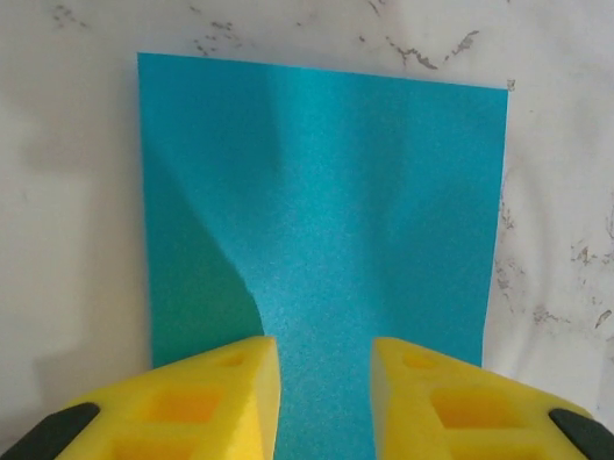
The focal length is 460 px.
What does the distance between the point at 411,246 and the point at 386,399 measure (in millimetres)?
45

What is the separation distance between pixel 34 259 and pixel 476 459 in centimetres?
6.6

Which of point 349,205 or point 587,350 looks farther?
point 587,350

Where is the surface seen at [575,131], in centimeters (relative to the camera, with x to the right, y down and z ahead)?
(9.0, -3.3, 14.8)

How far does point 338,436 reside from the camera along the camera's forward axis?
0.111 m

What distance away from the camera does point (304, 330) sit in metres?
0.098

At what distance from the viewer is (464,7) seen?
106 millimetres

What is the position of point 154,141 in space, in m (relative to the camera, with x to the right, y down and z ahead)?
(-0.024, -0.014, 0.072)

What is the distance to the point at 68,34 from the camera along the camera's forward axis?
6.3cm

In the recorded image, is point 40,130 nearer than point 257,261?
Yes

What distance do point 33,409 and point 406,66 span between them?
0.094 meters

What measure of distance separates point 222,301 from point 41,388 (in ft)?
0.101

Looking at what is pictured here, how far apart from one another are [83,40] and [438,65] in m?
0.076

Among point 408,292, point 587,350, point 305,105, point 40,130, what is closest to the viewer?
point 40,130

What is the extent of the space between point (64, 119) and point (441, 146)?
8.2cm

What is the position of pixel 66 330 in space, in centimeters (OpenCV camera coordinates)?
(-3.7, 1.5, 7.1)

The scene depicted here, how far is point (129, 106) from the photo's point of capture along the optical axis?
6.9 cm

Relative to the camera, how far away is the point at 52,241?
0.067m

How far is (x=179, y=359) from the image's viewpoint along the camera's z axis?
0.082 meters

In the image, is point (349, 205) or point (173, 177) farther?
point (349, 205)

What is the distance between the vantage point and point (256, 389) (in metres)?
0.074

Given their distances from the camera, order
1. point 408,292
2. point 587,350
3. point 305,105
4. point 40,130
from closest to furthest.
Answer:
point 40,130, point 305,105, point 408,292, point 587,350

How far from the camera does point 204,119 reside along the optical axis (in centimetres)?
7.5
